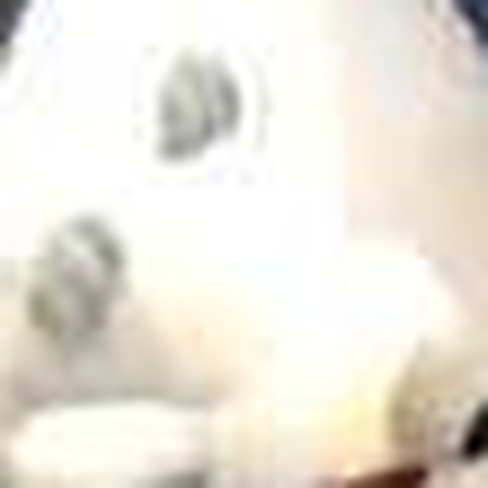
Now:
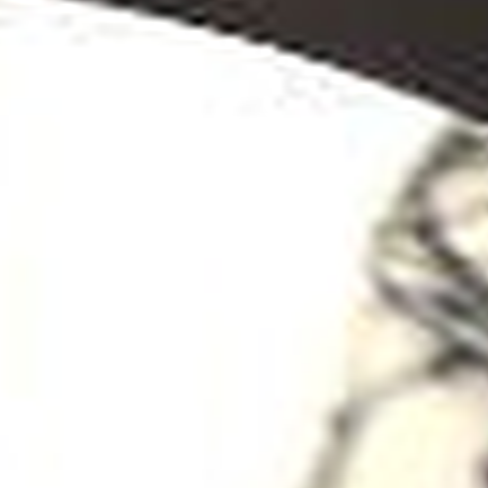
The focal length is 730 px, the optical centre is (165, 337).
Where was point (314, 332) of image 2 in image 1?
out of view
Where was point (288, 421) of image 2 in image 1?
out of view
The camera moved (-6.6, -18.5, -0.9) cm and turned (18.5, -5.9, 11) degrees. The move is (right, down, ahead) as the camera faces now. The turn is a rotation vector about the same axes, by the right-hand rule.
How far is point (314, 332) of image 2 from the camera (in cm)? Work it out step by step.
In image 1: out of view, so can't triangulate
Depth ≈ 33.1 cm
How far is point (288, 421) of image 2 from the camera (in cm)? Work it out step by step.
In image 1: out of view, so can't triangulate
Depth ≈ 31.3 cm
